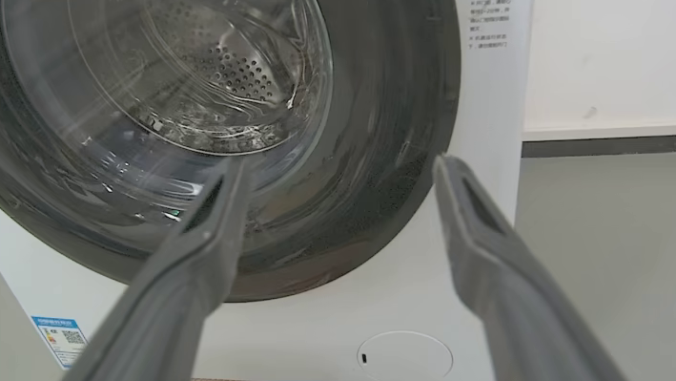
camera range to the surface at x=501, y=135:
16.0 in.
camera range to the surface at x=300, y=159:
17.4 in.
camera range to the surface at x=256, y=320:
23.7 in.
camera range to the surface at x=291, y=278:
19.0 in.
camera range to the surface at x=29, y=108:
18.2 in.
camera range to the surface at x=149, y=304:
3.3 in.
